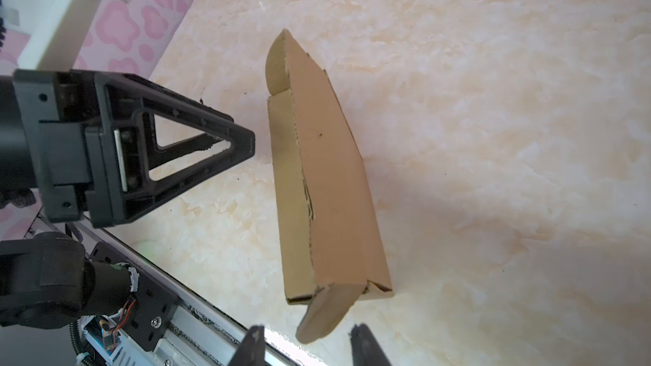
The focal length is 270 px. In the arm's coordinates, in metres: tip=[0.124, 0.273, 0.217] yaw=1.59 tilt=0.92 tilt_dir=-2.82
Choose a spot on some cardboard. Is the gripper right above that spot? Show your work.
Cardboard: pixel (333, 258)
Where the gripper would land: (379, 317)
Error right in the image ≈ 0.005 m, after correcting for the viewing angle (in raw pixels, the point is left of the landing spot)
Error up in the image ≈ 0.030 m
Image right, in the arm's axes = (cos(yaw), sin(yaw)) = (cos(1.59), sin(1.59)) = (-0.019, 1.000)
Image up, in the arm's axes = (-sin(yaw), cos(yaw)) = (-1.000, -0.019)
Move = error right × image right + error up × image up = 0.005 × (-0.019, 1.000) + 0.030 × (-1.000, -0.019) = (-0.030, 0.004) m
Goal = tip + move = (0.124, 0.273) + (-0.030, 0.004) = (0.094, 0.277) m
Length of the move = √((-0.030)² + 0.004²) = 0.030 m
Lined up (within 0.02 m)? 0.030 ≥ 0.02, so no
